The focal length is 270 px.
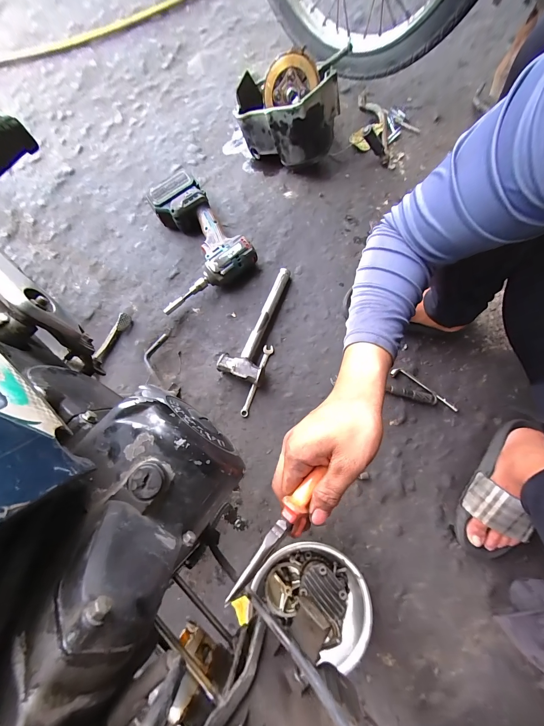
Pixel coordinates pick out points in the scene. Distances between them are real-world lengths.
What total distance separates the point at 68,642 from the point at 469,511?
625 millimetres

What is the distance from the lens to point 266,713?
0.175 metres

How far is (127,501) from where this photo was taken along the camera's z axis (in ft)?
0.600

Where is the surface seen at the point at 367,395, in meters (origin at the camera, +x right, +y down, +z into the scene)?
(0.087, 0.029, 0.241)

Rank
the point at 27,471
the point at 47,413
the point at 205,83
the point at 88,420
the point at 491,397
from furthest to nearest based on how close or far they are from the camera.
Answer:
1. the point at 205,83
2. the point at 491,397
3. the point at 88,420
4. the point at 47,413
5. the point at 27,471

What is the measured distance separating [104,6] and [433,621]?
1892 mm

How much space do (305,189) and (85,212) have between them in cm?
54.9

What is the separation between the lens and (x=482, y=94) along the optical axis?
0.701 m

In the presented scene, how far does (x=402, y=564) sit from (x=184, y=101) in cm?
121.2

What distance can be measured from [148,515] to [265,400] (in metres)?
0.385

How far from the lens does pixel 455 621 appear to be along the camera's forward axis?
49.6cm

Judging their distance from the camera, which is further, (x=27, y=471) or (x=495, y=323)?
(x=495, y=323)

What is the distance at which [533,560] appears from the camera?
19.85 inches

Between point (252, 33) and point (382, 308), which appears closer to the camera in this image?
point (382, 308)

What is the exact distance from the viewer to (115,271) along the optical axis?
621mm

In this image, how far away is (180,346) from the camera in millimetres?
595

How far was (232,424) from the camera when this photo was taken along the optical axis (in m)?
0.553

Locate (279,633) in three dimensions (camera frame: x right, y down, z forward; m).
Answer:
(0.006, 0.194, 0.191)

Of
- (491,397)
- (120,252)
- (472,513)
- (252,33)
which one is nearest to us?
(472,513)

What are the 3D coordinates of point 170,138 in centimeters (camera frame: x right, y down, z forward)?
(-25.9, -57.4, 68.1)

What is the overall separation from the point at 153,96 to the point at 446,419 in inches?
43.71

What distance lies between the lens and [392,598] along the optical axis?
0.504 meters

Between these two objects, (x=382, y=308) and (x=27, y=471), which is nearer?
(x=27, y=471)
